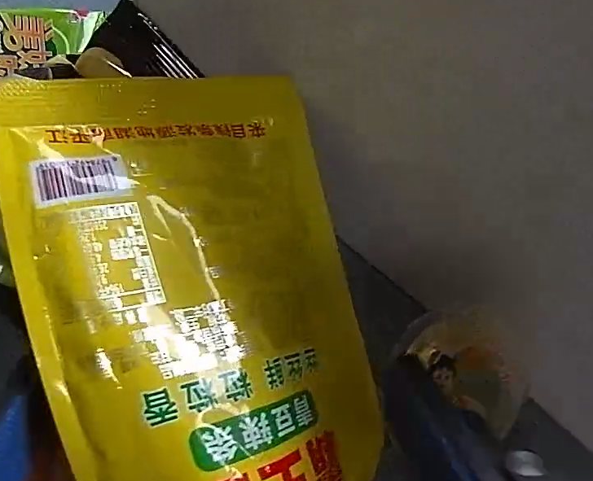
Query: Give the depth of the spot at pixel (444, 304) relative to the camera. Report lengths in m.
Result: 0.162 meters
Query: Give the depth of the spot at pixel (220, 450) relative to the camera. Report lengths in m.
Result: 0.091 meters
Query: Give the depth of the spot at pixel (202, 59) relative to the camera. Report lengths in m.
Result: 0.158 meters
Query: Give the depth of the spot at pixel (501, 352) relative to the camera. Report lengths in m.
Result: 0.123 meters
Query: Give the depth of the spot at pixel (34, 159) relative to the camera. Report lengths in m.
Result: 0.098 meters
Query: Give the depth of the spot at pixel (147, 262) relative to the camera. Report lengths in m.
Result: 0.100 meters
